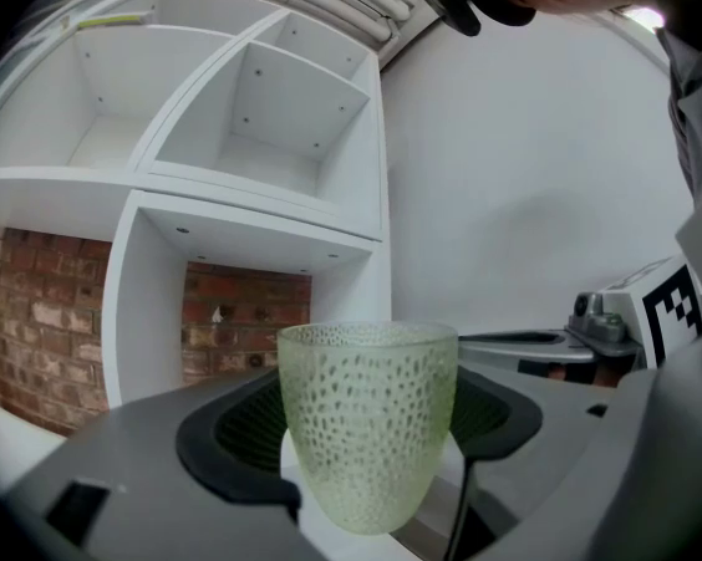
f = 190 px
**Please tell me the depth of the spot at x=283, y=307 as seen from the camera. I need it in centimetres.**
46.4

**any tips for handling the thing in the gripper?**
hold it gently but securely around the sides, since it could crack if squeezed too hard or dropped.

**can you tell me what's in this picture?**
a gripper is holding a pale green, textured translucent cup in front of white shelves, with a brick wall showing behind them and a plain pale wall to the right.

**the spot at x=441, y=312 or the cup seen at x=366, y=421 nearer to camera**
cup seen at x=366, y=421

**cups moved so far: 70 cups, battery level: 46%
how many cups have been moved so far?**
70 cups have been moved so far.

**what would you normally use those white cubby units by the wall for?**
storing or displaying things

